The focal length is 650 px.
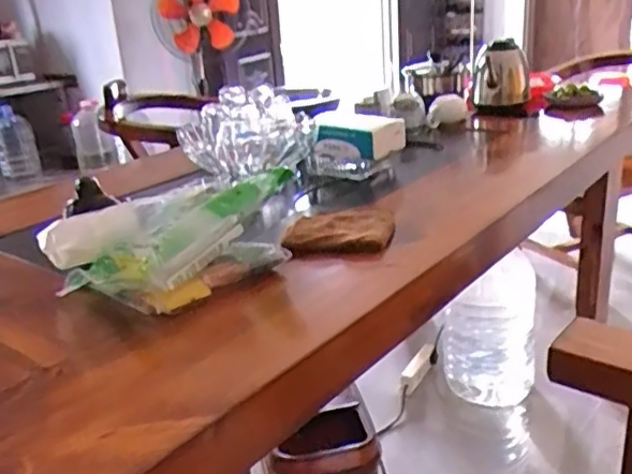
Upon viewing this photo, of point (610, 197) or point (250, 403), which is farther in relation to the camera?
point (610, 197)

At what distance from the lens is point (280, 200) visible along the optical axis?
116.1 cm

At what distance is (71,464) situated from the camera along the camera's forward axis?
1.547 ft

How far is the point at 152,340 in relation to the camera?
629 millimetres

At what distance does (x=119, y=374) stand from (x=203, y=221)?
205 mm

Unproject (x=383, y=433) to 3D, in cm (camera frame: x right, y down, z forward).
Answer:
(16.7, 48.7, 161.6)

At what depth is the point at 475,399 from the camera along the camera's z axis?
171.0 centimetres

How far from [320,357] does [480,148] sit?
1007 mm

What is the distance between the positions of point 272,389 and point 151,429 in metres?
0.101

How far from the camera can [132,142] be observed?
72.88 inches

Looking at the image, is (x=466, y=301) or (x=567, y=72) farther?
(x=567, y=72)

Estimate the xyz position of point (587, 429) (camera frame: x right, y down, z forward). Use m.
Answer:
(0.683, 0.485, 1.646)

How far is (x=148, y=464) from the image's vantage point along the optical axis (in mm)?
458

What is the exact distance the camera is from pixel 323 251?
79.3 centimetres

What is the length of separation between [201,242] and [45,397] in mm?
220

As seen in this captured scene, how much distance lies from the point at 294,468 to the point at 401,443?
2.004 ft

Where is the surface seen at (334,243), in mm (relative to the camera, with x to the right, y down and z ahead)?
(22, 9, 803)

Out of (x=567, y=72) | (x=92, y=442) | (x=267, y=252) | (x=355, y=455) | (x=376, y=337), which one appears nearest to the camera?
(x=92, y=442)

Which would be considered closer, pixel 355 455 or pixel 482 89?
pixel 355 455

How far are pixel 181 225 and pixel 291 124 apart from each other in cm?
50.4

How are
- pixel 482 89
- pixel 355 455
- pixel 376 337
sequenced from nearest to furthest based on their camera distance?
pixel 376 337, pixel 355 455, pixel 482 89

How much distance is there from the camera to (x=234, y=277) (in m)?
0.730

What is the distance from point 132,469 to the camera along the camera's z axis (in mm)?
453
